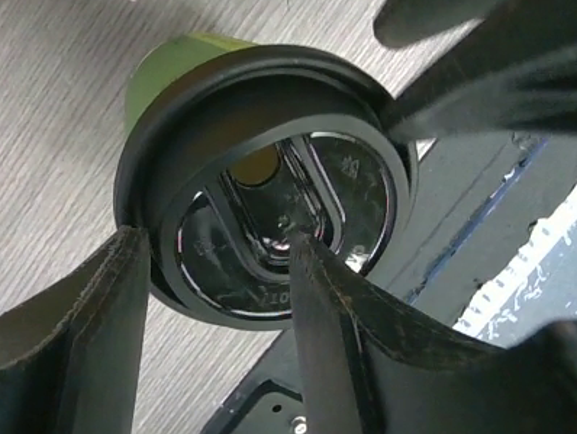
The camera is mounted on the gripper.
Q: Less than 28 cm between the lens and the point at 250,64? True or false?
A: true
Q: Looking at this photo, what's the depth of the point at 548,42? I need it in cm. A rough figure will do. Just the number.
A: 10
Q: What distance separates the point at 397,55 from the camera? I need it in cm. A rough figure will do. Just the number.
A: 29
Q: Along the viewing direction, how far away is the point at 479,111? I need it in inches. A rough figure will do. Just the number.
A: 5
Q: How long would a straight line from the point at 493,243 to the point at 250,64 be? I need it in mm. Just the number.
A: 267
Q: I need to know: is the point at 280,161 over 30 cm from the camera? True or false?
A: false
